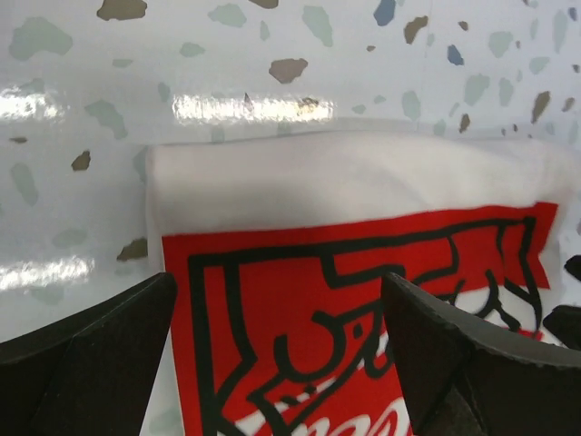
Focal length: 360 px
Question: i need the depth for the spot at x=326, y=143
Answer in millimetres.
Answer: 182 millimetres.

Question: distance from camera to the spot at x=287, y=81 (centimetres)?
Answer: 18.0 centimetres.

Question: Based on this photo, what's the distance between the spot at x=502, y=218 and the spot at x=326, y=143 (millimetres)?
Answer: 136 millimetres.

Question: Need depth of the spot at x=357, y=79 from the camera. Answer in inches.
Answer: 7.7 inches.

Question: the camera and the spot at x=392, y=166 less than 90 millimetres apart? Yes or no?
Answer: No.

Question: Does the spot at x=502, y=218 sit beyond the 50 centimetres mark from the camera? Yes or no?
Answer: No.

